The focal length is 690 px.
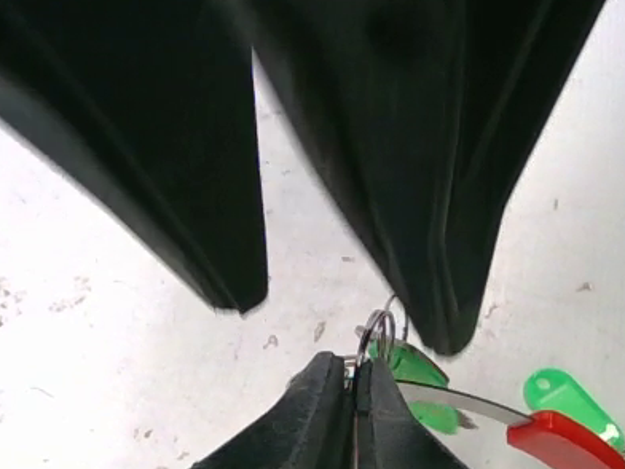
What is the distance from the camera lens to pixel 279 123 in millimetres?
423

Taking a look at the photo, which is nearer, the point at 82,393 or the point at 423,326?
the point at 423,326

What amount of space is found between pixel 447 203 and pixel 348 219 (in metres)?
0.015

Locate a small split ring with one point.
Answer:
[380, 327]

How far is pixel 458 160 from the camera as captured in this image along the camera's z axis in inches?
3.98

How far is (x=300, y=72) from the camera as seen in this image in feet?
0.258

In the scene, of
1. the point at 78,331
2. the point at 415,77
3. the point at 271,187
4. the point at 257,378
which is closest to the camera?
the point at 415,77

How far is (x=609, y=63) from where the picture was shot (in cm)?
38.3

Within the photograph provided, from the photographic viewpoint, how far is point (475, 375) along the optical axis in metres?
0.293

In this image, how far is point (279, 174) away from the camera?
0.399 m

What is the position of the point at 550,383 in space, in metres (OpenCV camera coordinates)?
(0.101, 0.063, 0.280)

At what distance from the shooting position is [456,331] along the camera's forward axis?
0.393ft

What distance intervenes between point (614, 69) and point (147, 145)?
33.2 cm

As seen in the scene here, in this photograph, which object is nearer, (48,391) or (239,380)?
(239,380)

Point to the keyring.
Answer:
(487, 410)

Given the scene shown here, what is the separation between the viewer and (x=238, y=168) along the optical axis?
0.478 ft

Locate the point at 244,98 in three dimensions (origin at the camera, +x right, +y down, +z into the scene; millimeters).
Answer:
(-13, -28, 145)

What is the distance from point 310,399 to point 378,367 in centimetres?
2.3

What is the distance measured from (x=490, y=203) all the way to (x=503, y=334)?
200 millimetres
